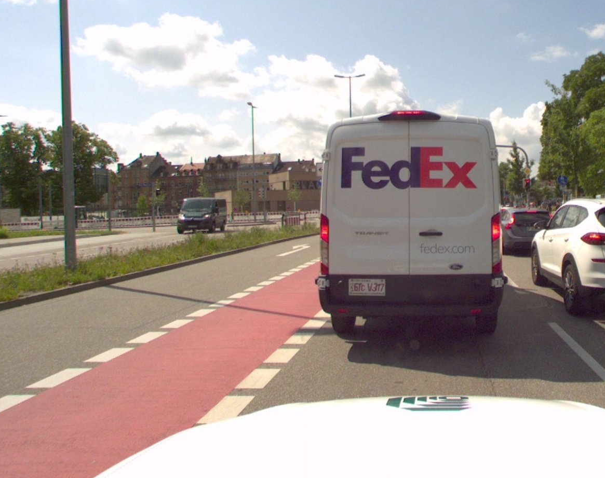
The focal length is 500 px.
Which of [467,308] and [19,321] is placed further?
[19,321]

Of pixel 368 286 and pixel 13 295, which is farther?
pixel 13 295

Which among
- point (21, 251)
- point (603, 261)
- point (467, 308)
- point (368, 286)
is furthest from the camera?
point (21, 251)

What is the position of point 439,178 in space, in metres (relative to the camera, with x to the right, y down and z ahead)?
(1.46, -0.62, 5.09)

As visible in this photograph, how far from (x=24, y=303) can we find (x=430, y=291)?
709cm

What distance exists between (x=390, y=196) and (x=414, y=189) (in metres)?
0.27

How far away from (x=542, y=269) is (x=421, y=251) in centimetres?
458

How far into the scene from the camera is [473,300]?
5.12m

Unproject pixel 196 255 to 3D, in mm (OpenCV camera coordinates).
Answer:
(-2809, 438, 15701)

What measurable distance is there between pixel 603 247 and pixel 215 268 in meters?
9.88

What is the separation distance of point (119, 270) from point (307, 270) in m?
4.05

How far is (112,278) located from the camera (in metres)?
11.6

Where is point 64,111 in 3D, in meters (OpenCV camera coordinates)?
(-4.84, -2.72, 12.07)

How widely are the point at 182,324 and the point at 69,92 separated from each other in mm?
7127

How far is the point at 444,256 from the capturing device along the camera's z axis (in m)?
5.05

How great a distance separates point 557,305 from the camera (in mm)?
7042

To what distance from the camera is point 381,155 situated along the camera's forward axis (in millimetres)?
5251

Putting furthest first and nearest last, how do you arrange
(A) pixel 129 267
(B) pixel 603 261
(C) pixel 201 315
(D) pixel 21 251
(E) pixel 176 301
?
1. (D) pixel 21 251
2. (A) pixel 129 267
3. (E) pixel 176 301
4. (C) pixel 201 315
5. (B) pixel 603 261

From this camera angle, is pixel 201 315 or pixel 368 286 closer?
pixel 368 286

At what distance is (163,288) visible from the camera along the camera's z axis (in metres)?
10.7

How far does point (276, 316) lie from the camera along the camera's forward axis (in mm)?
7520

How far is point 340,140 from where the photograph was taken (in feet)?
17.9

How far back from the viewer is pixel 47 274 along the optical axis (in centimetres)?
1163
